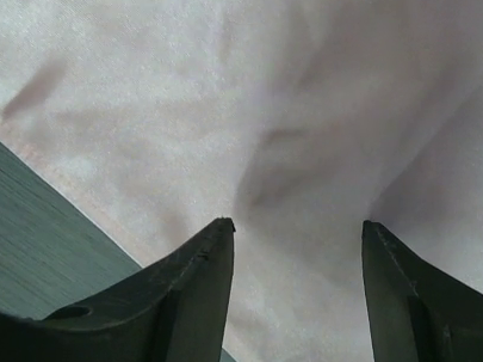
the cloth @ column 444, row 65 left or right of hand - right
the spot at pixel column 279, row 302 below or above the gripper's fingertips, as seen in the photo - below
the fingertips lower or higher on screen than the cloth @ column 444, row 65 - lower
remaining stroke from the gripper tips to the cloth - 2.4 centimeters
